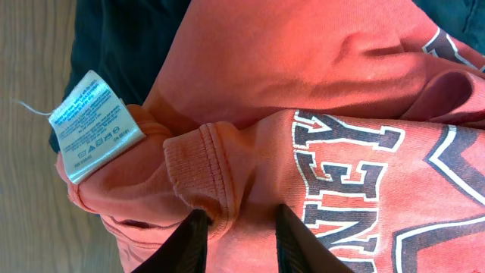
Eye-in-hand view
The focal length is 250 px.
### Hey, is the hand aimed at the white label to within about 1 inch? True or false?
False.

